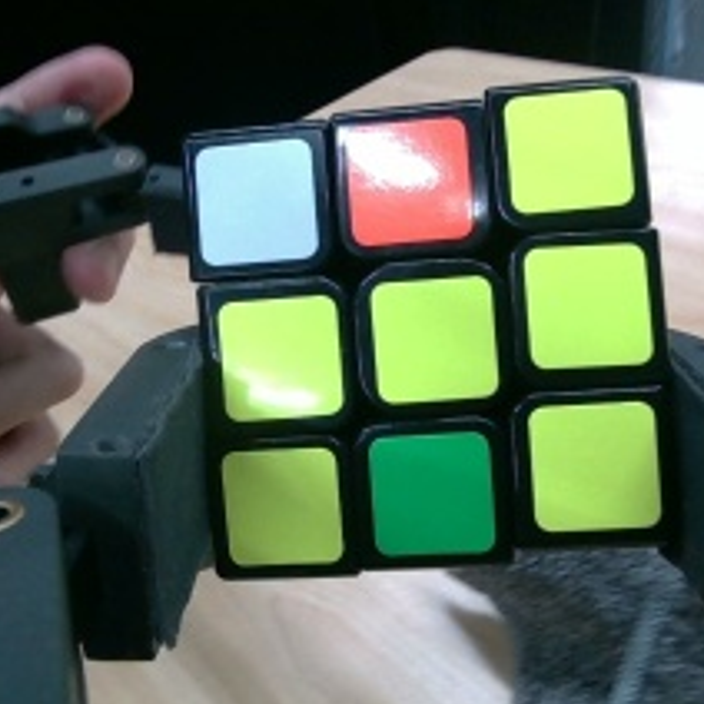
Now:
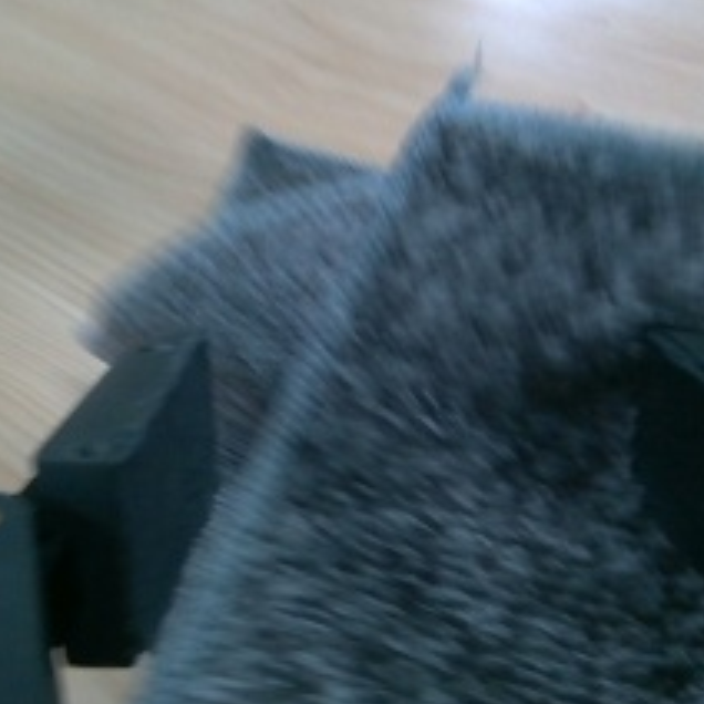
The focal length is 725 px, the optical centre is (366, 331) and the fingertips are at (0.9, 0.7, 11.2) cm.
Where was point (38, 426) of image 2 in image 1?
[397, 621]
